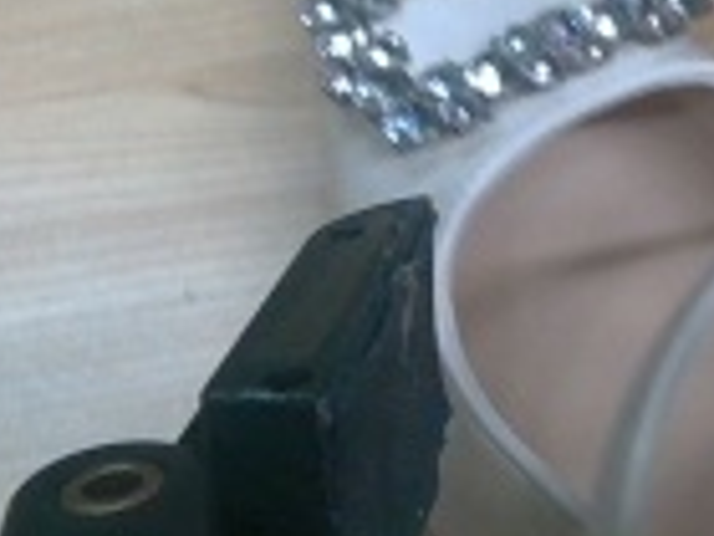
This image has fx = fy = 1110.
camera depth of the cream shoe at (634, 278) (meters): 0.175
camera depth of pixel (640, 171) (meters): 0.176
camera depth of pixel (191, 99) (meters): 0.209
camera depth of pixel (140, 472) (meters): 0.076
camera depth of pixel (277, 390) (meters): 0.077
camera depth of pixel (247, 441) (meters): 0.077
